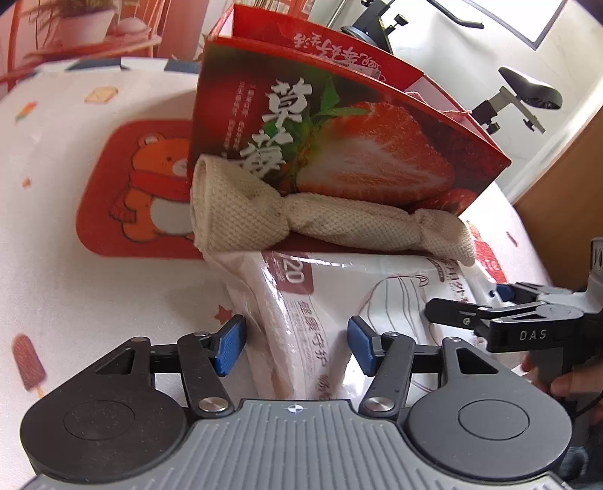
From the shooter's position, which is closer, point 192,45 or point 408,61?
point 192,45

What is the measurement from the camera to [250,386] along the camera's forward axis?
15.1 cm

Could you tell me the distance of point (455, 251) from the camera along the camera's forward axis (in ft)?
0.806

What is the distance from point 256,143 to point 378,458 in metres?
0.197

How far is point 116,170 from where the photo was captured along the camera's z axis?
203 millimetres

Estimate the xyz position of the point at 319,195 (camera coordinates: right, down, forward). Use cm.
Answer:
(1.9, -4.9, 23.2)

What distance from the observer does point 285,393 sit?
128 mm

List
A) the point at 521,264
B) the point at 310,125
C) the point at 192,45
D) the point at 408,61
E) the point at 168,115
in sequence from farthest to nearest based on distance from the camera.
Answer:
the point at 408,61
the point at 192,45
the point at 521,264
the point at 168,115
the point at 310,125

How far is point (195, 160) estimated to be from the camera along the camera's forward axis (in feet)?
0.645

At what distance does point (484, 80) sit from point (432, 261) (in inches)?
44.73

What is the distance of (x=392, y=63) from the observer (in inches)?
12.96

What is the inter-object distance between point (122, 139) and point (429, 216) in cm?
31.9

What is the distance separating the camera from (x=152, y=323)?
0.153 m

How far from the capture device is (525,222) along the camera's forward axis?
507 millimetres

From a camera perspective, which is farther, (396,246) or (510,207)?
(510,207)

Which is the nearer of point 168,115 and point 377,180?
point 377,180

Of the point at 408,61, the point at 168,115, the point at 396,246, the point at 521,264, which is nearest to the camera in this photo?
the point at 396,246

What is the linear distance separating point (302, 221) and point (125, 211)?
0.138 meters

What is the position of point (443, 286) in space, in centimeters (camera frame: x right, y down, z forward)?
(13.0, 2.8, 22.3)

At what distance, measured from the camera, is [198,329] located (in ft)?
0.533

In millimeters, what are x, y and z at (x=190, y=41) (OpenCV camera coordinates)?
(-298, -600, 580)

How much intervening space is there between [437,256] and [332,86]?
0.182 meters

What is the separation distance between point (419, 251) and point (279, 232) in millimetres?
143
